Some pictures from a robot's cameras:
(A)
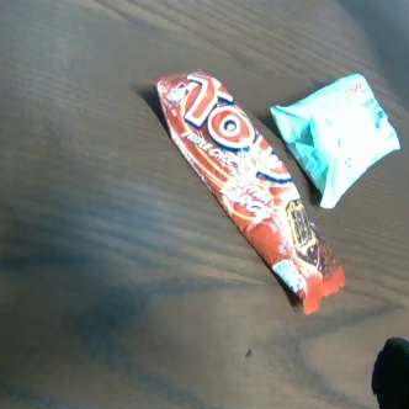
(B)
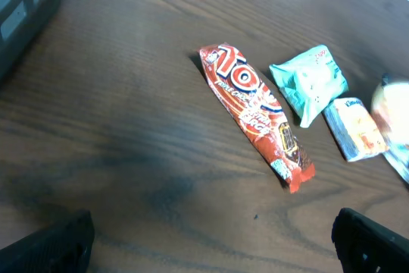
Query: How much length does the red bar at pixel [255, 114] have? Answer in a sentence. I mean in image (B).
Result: It comes to about 16.3 centimeters.
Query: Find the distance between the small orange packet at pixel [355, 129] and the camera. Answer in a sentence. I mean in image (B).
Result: I'd estimate 28.3 centimeters.
